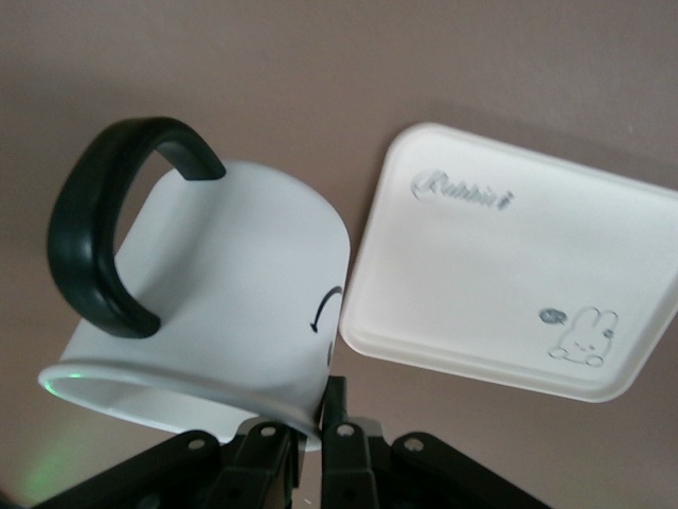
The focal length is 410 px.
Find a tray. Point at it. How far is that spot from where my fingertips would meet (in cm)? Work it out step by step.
Where the fingertips would meet: at (316, 414), depth ≈ 16.4 cm
Tray: at (516, 267), depth ≈ 37.5 cm
Ahead = object depth - fingertip depth = 37.5 - 16.4 = 21.1 cm
Right of the fingertips ≈ 17.0 cm
Down from the fingertips ≈ -5.4 cm
Straight-line distance = sqrt(ahead^2 + right^2 + down^2) = sqrt(21.1^2 + 17.0^2 + (-5.4)^2) = 27.6 cm
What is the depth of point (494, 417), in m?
0.44
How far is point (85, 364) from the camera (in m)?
0.12
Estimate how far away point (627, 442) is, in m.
0.46
